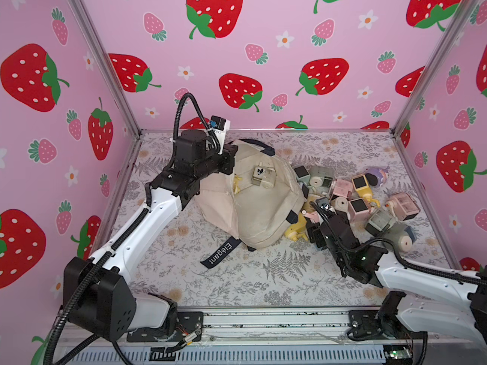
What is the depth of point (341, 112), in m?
1.207
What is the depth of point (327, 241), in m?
0.663
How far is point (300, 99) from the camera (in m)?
1.151
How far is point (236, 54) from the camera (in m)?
0.996
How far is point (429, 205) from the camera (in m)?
1.053
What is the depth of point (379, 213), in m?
0.915
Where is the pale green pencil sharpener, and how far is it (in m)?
(382, 217), 0.907 m
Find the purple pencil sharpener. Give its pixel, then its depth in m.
(376, 176), 1.000 m
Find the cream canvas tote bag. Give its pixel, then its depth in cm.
(253, 199), 103.6 cm
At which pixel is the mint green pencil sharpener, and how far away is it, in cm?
(302, 174), 99.5 cm
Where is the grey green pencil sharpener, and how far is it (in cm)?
(321, 178), 100.6 cm
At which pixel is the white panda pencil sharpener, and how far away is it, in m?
(263, 176), 1.013 m
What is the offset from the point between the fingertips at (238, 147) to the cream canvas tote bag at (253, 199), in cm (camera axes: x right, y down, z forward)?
4.5, 18.6, 24.2
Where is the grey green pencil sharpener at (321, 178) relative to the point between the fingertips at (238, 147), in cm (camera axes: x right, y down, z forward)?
29.6, 10.6, 21.2
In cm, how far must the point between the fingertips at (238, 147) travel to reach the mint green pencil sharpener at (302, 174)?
31.4
